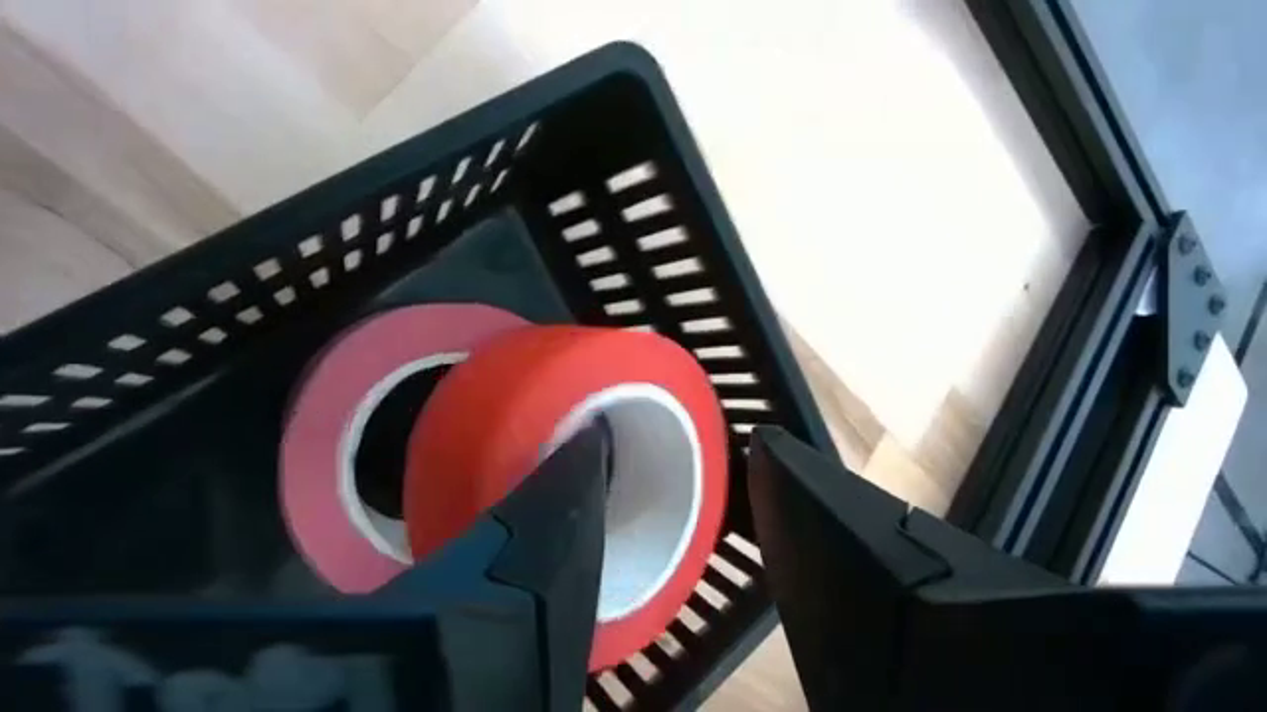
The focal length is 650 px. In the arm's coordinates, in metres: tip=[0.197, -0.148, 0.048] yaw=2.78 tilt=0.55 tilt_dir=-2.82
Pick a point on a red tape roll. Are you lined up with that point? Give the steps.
Red tape roll: pixel (596, 396)
Spot straight below the gripper: (657, 452)
Offset right in the image ≈ -0.014 m
Offset up in the image ≈ 0.012 m
Image right, in the arm's axes = (cos(yaw), sin(yaw)) = (cos(2.78), sin(2.78)) = (-0.935, 0.354)
Image up, in the arm's axes = (-sin(yaw), cos(yaw)) = (-0.354, -0.935)
Move = offset right × image right + offset up × image up = -0.014 × (-0.935, 0.354) + 0.012 × (-0.354, -0.935) = (0.009, -0.016) m
New position = tip + move = (0.197, -0.148) + (0.009, -0.016) = (0.206, -0.164) m
Length of the move = √(0.009² + (-0.016)²) = 0.018 m
Lined up (within 0.02 m)? 0.018 < 0.02, so yes
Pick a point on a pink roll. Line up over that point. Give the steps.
Pink roll: pixel (347, 465)
Spot straight below the gripper: (657, 452)
Offset right in the image ≈ -0.053 m
Offset up in the image ≈ -0.002 m
Image right, in the arm's axes = (cos(yaw), sin(yaw)) = (cos(2.78), sin(2.78)) = (-0.935, 0.354)
Image up, in the arm's axes = (-sin(yaw), cos(yaw)) = (-0.354, -0.935)
Move = offset right × image right + offset up × image up = -0.053 × (-0.935, 0.354) + (-0.002) × (-0.354, -0.935) = (0.050, -0.017) m
New position = tip + move = (0.197, -0.148) + (0.050, -0.017) = (0.247, -0.165) m
Length of the move = √(0.050² + (-0.017)²) = 0.053 m
Lined up before moving (within 0.02 m)? 0.053 ≥ 0.02, so no
